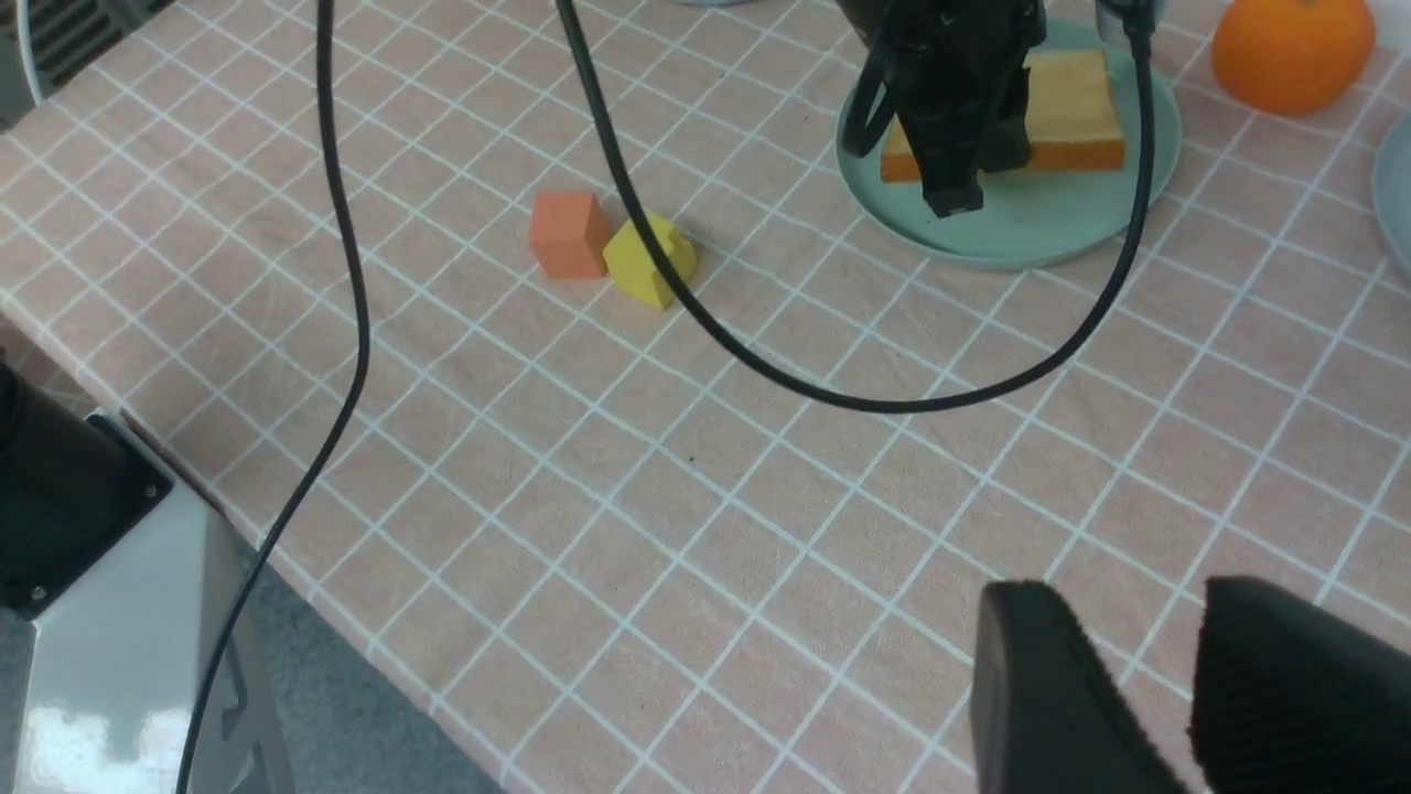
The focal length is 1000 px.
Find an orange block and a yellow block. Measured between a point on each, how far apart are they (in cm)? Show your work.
Orange block: at (570, 233), depth ≈ 55.8 cm
Yellow block: at (634, 274), depth ≈ 54.8 cm
Difference across the image ≈ 4.4 cm
Depth difference = 55.8 - 54.8 = 1.0 cm
Total distance = sqrt(difference across the image^2 + depth difference^2) = sqrt(4.4^2 + 1.0^2) = 4.5 cm
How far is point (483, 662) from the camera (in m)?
0.480
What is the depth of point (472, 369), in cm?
56.7
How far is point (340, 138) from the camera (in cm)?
68.3
